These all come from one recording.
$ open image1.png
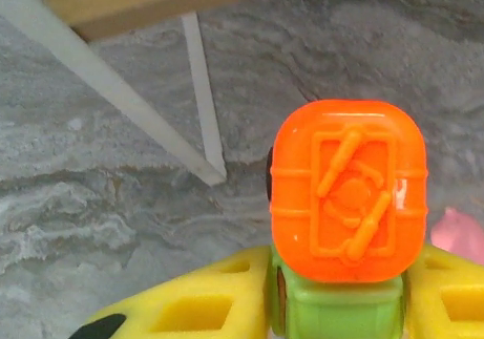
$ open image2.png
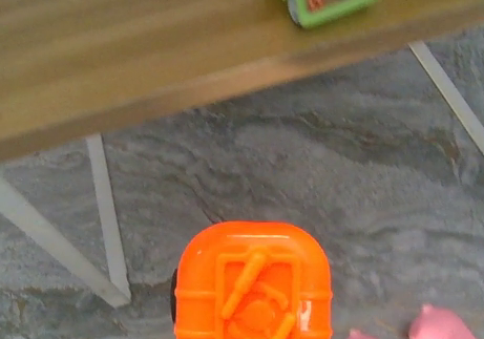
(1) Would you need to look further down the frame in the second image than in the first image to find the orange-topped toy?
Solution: yes
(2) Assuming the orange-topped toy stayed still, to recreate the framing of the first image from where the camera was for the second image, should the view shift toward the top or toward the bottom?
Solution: toward the bottom
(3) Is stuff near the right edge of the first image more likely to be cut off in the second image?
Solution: no
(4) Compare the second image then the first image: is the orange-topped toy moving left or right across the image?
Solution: right
